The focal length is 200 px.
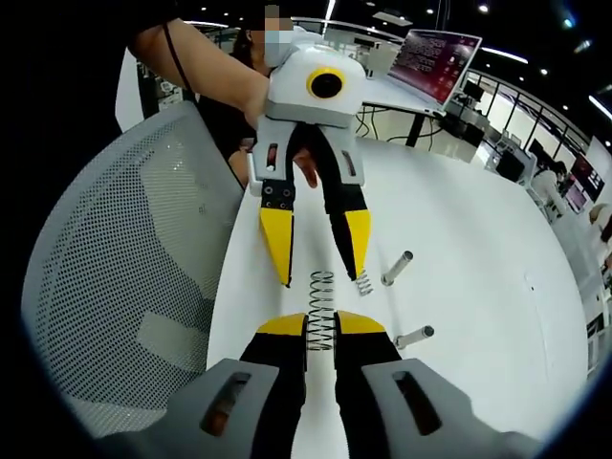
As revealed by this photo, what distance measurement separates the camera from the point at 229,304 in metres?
0.193

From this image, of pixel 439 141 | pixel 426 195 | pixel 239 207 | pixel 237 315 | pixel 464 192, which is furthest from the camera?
pixel 439 141

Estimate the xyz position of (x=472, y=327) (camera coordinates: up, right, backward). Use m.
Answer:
(-0.136, 0.216, -0.187)

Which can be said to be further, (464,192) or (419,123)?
(419,123)

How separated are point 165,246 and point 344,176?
191 mm

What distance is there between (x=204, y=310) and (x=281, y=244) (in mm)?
163

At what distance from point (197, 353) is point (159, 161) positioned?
0.727 feet

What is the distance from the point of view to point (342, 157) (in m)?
0.154

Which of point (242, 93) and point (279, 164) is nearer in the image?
point (279, 164)

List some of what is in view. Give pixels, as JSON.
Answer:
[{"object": "spring", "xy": [320, 305]}]

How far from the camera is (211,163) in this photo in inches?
9.80

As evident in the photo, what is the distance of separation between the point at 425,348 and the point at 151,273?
303 mm

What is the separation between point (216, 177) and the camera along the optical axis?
0.852 ft

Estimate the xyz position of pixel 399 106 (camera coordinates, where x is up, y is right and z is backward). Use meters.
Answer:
(0.252, 0.177, -0.341)

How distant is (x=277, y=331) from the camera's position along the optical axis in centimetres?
8.7

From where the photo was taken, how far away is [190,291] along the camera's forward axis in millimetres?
194

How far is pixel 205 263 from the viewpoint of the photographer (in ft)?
0.731

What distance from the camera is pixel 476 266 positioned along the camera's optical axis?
0.258 m
